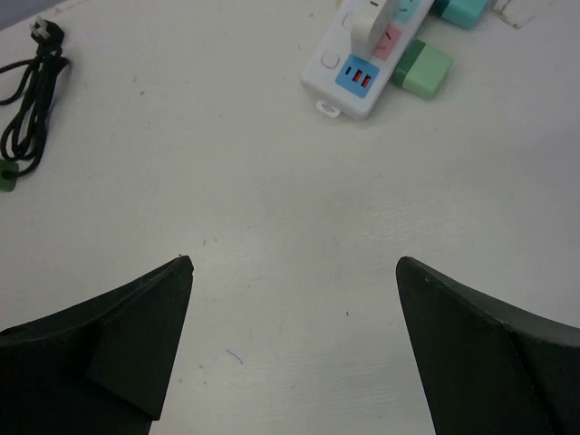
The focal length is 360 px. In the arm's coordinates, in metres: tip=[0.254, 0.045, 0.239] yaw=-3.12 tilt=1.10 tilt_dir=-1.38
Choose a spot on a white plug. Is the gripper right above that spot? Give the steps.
White plug: pixel (375, 14)
Going straight down, the gripper lands at: (366, 281)
Error right in the image ≈ 0.031 m
Error up in the image ≈ 0.211 m
Image right, in the arm's axes = (cos(yaw), sin(yaw)) = (cos(-3.12), sin(-3.12)) = (-1.000, -0.022)
Image up, in the arm's axes = (-sin(yaw), cos(yaw)) = (0.022, -1.000)
Move = error right × image right + error up × image up = 0.031 × (-1.000, -0.022) + 0.211 × (0.022, -1.000) = (-0.026, -0.212) m
Goal = tip + move = (0.254, 0.045) + (-0.026, -0.212) = (0.228, -0.167) m
Length of the move = √((-0.026)² + (-0.212)²) = 0.214 m
Lined up (within 0.02 m)? 0.214 ≥ 0.02, so no
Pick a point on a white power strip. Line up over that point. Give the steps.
White power strip: pixel (347, 82)
Going straight down, the gripper lands at: (366, 281)
Error right in the image ≈ -0.004 m
Error up in the image ≈ 0.190 m
Image right, in the arm's axes = (cos(yaw), sin(yaw)) = (cos(-3.12), sin(-3.12)) = (-1.000, -0.022)
Image up, in the arm's axes = (-sin(yaw), cos(yaw)) = (0.022, -1.000)
Move = error right × image right + error up × image up = -0.004 × (-1.000, -0.022) + 0.190 × (0.022, -1.000) = (0.008, -0.190) m
Goal = tip + move = (0.254, 0.045) + (0.008, -0.190) = (0.262, -0.145) m
Length of the move = √(0.008² + (-0.190)²) = 0.190 m
Lined up already (within 0.02 m)? 0.190 ≥ 0.02, so no
